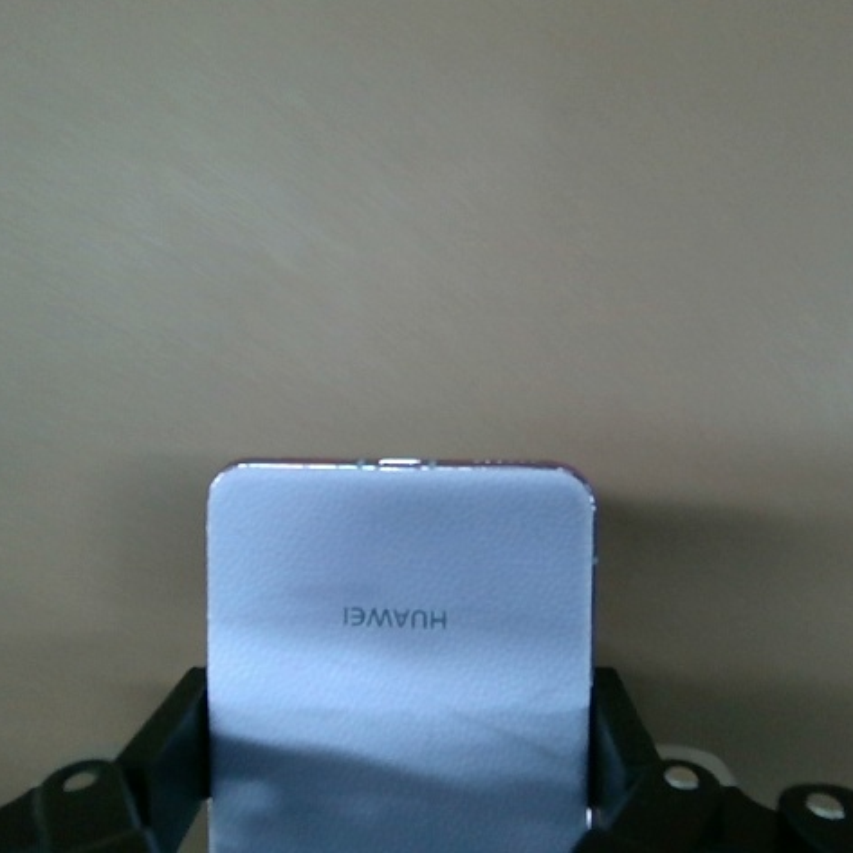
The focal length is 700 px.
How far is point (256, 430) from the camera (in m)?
0.182
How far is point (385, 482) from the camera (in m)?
0.126
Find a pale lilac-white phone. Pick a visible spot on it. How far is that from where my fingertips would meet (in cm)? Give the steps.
Where the fingertips would meet: pixel (401, 692), depth ≈ 16.4 cm
Pale lilac-white phone: pixel (401, 601), depth ≈ 12.6 cm
Forward = object depth - fingertip depth = 12.6 - 16.4 = -3.8 cm
Right of the fingertips ≈ 0.2 cm
Down from the fingertips ≈ -3.1 cm
Straight-line distance = √(forward² + right² + down²) = √((-3.8)² + 0.2² + (-3.1)²) = 4.9 cm
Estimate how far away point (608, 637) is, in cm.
19.1
